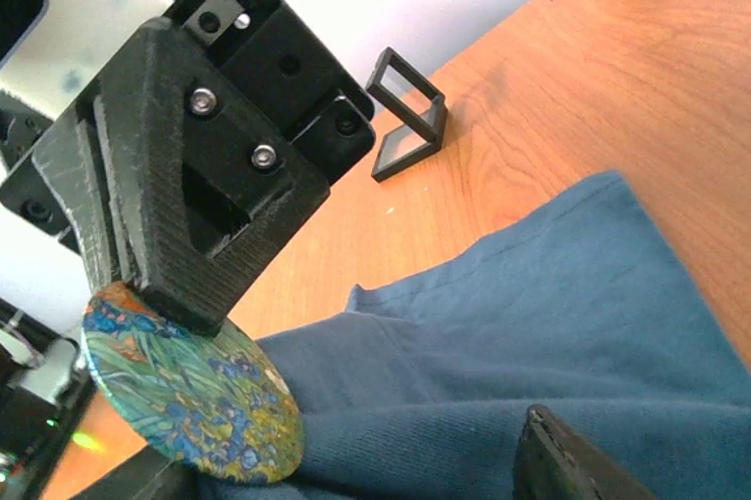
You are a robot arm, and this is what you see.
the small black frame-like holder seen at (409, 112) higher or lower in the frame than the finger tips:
higher
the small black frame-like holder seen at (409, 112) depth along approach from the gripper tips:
338 mm
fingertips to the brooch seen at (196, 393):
35 mm
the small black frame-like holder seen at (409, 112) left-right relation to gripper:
right
